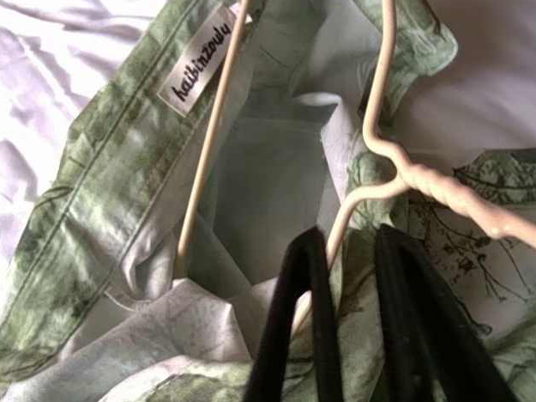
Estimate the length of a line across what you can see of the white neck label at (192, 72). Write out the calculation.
Real span ≈ 5.4 cm
Opposite edges: (169, 106), (233, 13)
Apparent span = √((233 − 169)² + (106 − 13)²) = 113 px
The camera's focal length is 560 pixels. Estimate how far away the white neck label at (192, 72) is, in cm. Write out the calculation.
Distance = focal length × real span / apparent span = 560 × 5.4 / 113 = 26.8 cm
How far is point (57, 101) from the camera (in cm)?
40.8
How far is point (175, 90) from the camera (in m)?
0.248
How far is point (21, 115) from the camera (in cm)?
40.9
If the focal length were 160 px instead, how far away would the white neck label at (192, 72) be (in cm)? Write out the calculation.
Distance = focal length × real span / apparent span = 160 × 5.4 / 113 = 7.6 cm
